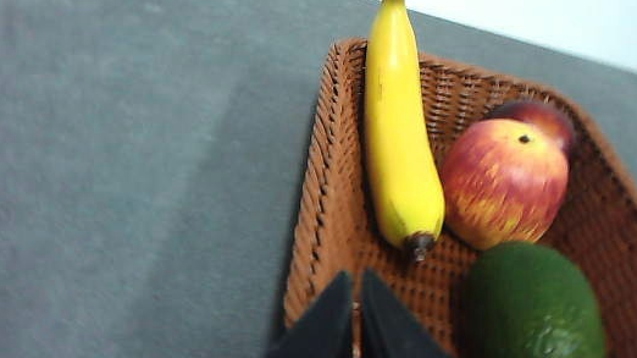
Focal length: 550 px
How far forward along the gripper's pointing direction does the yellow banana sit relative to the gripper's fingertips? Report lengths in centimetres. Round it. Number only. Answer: 21
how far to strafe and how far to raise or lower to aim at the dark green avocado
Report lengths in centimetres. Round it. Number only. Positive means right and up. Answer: (+7, -7)
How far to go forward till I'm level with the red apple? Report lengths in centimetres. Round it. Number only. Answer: 16
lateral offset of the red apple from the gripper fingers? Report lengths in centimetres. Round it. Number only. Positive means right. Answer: +8
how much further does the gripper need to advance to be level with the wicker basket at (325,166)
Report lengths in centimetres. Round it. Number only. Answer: 14
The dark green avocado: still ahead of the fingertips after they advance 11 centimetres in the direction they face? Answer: No
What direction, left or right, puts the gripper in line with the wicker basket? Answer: left
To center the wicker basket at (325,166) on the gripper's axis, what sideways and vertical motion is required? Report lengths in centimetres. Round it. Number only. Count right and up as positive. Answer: (-2, -3)
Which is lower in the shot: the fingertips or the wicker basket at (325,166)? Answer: The fingertips
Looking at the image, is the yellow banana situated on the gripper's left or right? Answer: right
